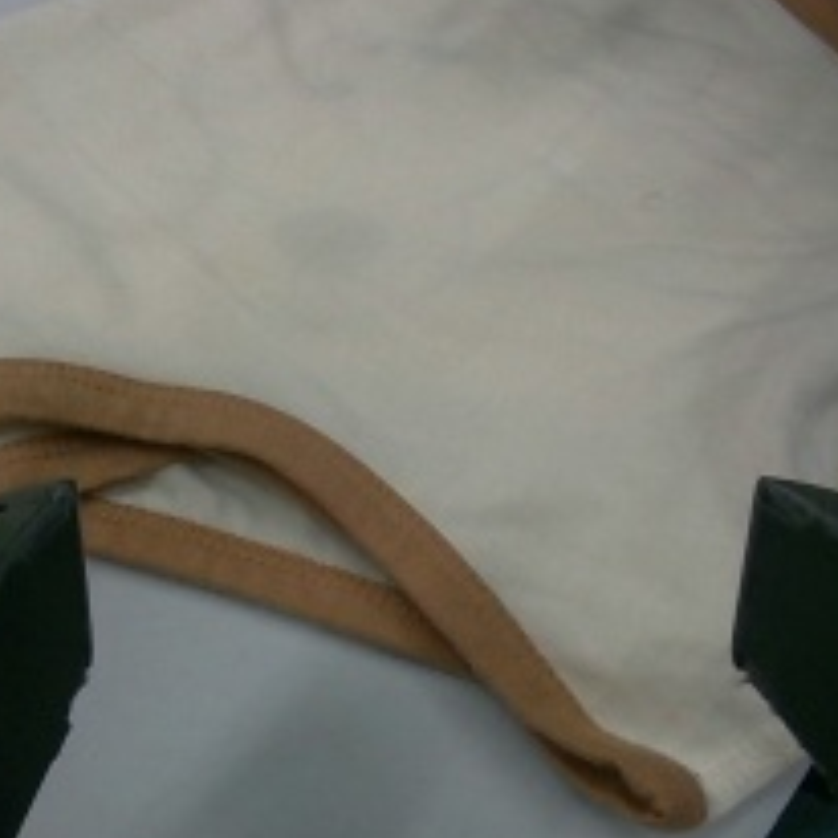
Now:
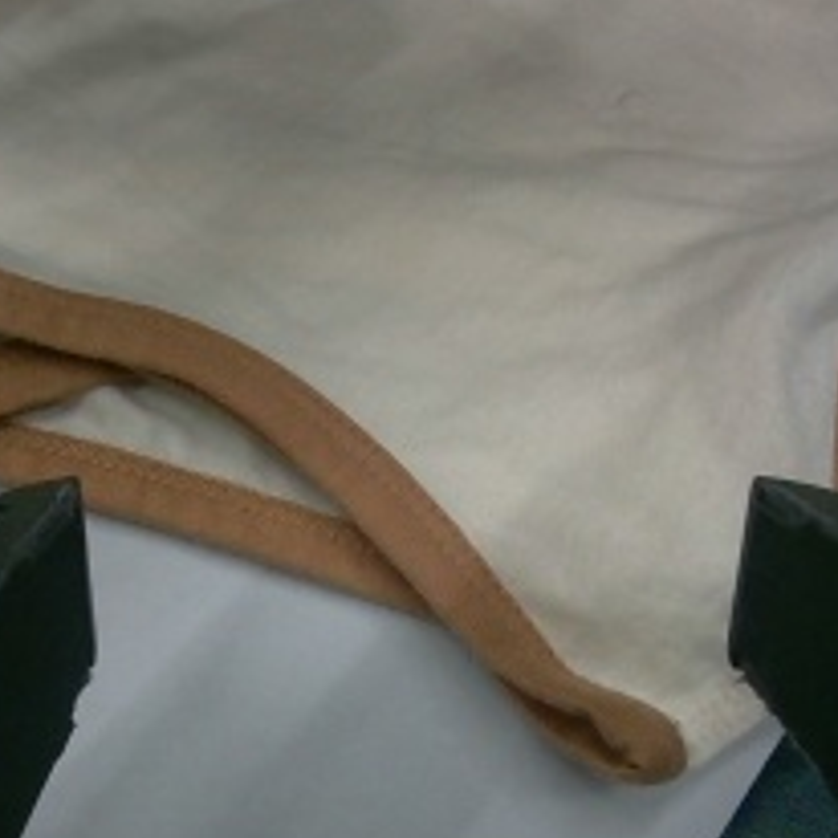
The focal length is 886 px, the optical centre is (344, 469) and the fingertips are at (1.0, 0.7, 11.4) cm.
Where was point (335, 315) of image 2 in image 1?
[385, 399]
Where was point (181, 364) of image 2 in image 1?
[248, 442]
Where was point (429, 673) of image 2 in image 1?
[470, 728]
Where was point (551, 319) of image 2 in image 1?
[579, 403]
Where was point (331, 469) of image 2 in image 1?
[380, 539]
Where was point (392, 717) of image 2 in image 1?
[436, 768]
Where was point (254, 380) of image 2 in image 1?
[314, 457]
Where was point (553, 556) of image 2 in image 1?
[583, 621]
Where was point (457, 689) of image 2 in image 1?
[496, 743]
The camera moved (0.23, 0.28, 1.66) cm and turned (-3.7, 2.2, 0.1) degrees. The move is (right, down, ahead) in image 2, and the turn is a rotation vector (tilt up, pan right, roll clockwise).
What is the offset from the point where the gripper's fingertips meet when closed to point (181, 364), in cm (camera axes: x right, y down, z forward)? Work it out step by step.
Match in image 1: (248, 442)
Lens distortion: small
Without the rotation = (248, 442) rotated by (3.7, -2.2, -0.1) degrees = (213, 384)
Parallax in x = 213 - 181 = 32 px
Pixels from centre = 213 - 344 = -131 px
Depth = (focal length * move right - pixels from centre * move ahead) / parallax = (886 * 0.23 - (-131) * 1.66) / 32 = (203.78 - (-217.46)) / 32 = 421.24 / 32 = 13.2 cm
Right of the camera = (x - centre x) * depth / focal length = (181 - 344) * 13.2 / 886 = -2.4 cm
Down from the camera = (y - centre y) * depth / focal length = (364 - 469) * 13.2 / 886 = -1.6 cm
From the fingertips = (right, down, depth) - fingertips = (-2.4, -1.6, 13.2) - (1.0, 0.7, 11.4) = (-3.4, -2.3, 1.8) cm
Would closing now pinch that exact spot? no
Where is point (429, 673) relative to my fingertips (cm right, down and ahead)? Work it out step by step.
Match in image 1: (470, 728)
Lens distortion: small
Without the rotation = (470, 728) rotated by (3.7, -2.2, -0.1) degrees = (434, 666)
Parallax in y = 666 - 673 = -7 px, too small to triangulate
Depth ≈ 12.9 cm
Right of the camera = (x - centre x) * depth / focal length = (429 - 344) * 12.9 / 886 = 1.2 cm
Down from the camera = (y - centre y) * depth / focal length = (673 - 469) * 12.9 / 886 = 3.0 cm
From the fingertips = (right, down, depth) - fingertips = (1.2, 3.0, 12.9) - (1.0, 0.7, 11.4) = (0.2, 2.3, 1.5) cm
Would closing now pinch that exact spot? no
